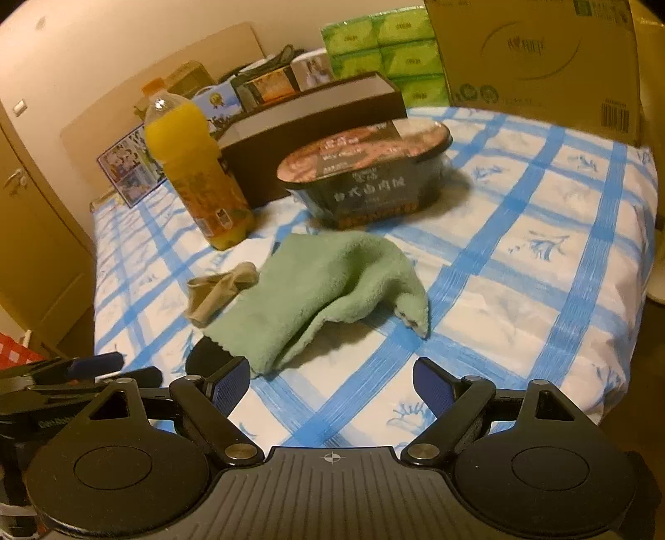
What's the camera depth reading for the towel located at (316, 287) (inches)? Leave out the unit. 10.6
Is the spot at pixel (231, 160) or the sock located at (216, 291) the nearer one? sock located at (216, 291)
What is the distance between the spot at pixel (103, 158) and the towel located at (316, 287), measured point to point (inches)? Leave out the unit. 37.9
